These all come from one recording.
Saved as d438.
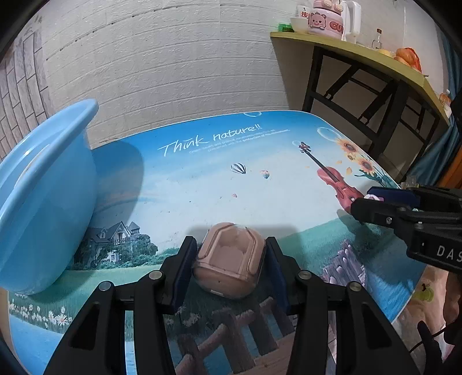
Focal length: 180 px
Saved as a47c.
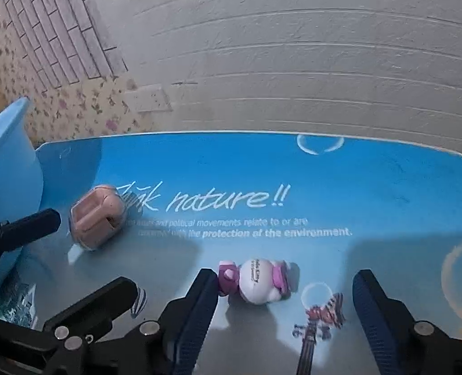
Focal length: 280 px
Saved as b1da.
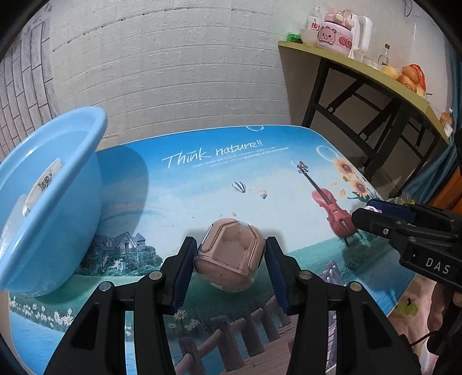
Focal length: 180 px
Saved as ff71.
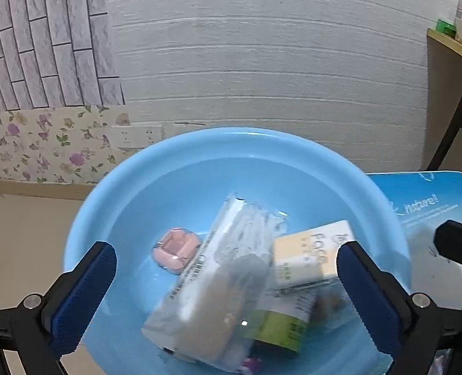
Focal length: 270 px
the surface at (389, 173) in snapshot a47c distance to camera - 15.8 centimeters
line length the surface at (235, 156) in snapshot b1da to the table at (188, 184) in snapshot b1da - 8.2 centimeters
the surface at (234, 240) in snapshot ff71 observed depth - 25.5 centimeters
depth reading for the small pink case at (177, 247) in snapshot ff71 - 24.9 centimeters
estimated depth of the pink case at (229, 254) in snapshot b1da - 9.9 centimeters
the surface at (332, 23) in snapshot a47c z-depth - 46.1 centimeters
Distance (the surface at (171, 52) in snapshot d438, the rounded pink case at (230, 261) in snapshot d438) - 67.3 centimeters
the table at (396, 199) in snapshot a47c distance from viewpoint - 14.4 centimeters
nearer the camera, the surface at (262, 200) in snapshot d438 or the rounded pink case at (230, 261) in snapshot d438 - the rounded pink case at (230, 261) in snapshot d438
